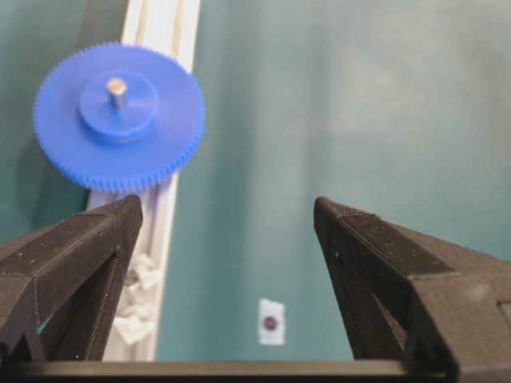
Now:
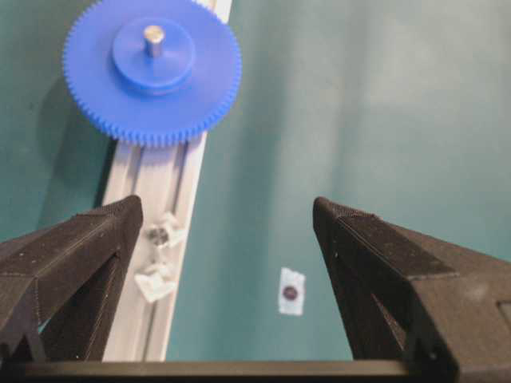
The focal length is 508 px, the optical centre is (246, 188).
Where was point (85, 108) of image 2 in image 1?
[56, 161]
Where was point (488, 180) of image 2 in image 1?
[457, 196]
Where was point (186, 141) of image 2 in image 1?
[156, 184]
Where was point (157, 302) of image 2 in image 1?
[137, 343]
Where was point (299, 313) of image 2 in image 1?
[281, 342]
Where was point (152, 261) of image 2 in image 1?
[129, 303]
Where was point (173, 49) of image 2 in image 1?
[137, 99]
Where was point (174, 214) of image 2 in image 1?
[149, 255]
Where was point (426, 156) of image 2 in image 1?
[394, 179]
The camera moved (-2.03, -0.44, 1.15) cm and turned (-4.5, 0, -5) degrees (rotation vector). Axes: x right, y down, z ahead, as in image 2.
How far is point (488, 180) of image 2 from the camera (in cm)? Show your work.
Match in image 1: (457, 196)
Lens distortion: small
Corrected for the turn = (457, 196) rotated by (4.5, 0, 5) degrees = (457, 175)
Shift in x = 457 - 488 = -31 px
Pixels from centre = 457 - 246 = 211 px
Depth = (focal length * move right - pixels from centre * move ahead) / shift = (508 * (-2.03) - 211 * 1.15) / (-31) = (-1031.24 - 242.65) / (-31) = -1273.89 / (-31) = 41.1 cm
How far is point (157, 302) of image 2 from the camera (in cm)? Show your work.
Match in image 1: (137, 343)
Lens distortion: small
Corrected for the turn = (137, 343) rotated by (4.5, 0, 5) degrees = (128, 291)
Shift in x = 128 - 157 = -29 px
Pixels from centre = 128 - 246 = -118 px
Depth = (focal length * move right - pixels from centre * move ahead) / shift = (508 * (-2.03) - (-118) * 1.15) / (-29) = (-1031.24 - (-135.7)) / (-29) = -895.54 / (-29) = 30.9 cm
